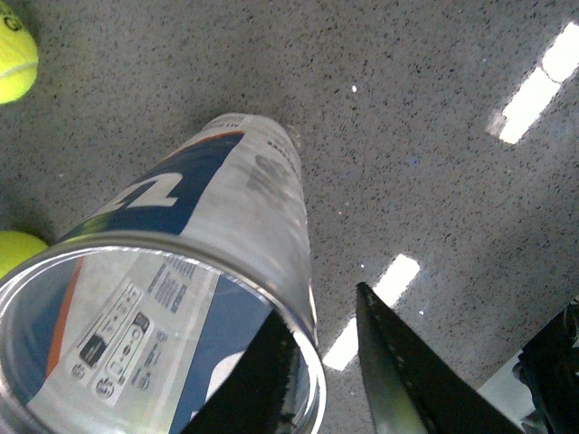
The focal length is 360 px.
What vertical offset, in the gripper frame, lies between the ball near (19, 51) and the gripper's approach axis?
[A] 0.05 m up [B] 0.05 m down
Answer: A
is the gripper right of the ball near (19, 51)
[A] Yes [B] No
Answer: A
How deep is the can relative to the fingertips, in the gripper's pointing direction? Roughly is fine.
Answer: 0.03 m
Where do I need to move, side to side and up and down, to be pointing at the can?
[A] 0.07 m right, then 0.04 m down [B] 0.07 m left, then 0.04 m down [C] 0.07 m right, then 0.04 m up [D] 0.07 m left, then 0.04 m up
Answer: B
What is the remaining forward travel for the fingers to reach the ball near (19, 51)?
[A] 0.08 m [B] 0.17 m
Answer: B
